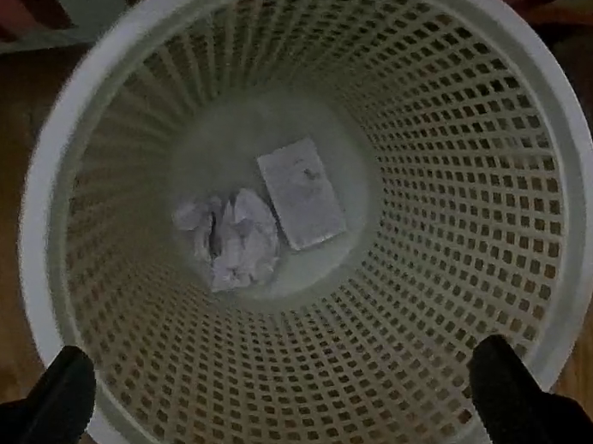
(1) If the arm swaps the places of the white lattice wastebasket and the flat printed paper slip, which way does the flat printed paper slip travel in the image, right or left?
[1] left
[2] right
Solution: 2
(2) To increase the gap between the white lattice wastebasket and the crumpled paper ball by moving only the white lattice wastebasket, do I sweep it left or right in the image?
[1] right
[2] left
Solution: 1
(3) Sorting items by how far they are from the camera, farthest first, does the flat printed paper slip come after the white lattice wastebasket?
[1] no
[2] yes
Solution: 1
